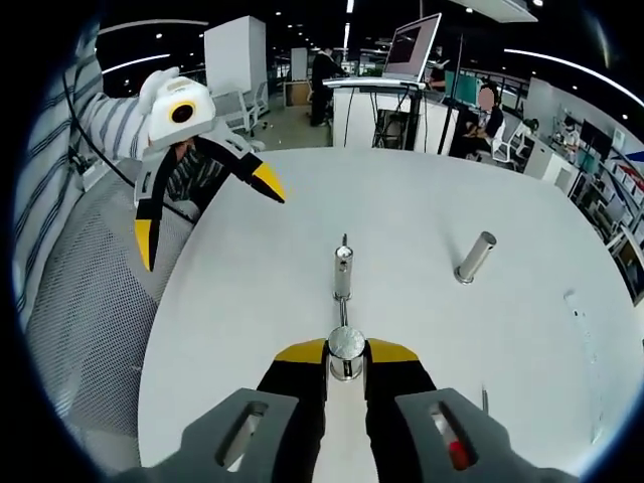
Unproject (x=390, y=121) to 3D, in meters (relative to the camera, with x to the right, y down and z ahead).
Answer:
(0.621, -1.415, 2.063)

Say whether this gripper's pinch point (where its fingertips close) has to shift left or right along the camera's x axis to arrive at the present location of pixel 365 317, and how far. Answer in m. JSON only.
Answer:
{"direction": "right", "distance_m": 0.023}

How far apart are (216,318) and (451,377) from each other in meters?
0.227

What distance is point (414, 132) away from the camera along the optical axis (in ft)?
2.214

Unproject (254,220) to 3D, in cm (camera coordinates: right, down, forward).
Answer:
(-11.5, -3.5, 28.2)

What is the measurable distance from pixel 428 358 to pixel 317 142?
9.290 ft

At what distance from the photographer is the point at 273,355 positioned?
159mm

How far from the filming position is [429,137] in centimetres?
161.6

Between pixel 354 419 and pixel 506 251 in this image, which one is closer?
pixel 354 419

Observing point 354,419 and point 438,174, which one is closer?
point 354,419

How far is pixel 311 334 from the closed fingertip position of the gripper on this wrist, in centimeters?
5.8

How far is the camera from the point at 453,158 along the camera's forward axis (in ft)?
1.577

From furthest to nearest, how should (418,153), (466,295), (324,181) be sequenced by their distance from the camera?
(418,153) → (324,181) → (466,295)

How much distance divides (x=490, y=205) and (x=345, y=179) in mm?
285

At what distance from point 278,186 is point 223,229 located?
115mm

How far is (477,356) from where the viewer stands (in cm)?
15.0

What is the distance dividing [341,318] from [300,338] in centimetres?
4.1

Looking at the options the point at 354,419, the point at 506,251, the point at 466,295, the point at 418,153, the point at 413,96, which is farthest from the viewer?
the point at 413,96

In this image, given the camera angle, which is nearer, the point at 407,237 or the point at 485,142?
the point at 407,237

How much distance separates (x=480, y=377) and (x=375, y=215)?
23.9 cm

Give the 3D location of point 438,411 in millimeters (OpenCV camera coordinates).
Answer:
(31, 51, 45)

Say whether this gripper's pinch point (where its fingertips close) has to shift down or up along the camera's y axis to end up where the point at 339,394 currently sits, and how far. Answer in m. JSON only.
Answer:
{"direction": "down", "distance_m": 0.055}

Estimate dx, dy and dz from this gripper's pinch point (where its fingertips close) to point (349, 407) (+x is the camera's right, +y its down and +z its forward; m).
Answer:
(0.006, 0.063, 0.004)

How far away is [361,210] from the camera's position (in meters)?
0.298

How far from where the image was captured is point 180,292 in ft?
0.640

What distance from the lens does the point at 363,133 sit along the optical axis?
1754 millimetres

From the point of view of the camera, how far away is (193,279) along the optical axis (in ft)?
0.687
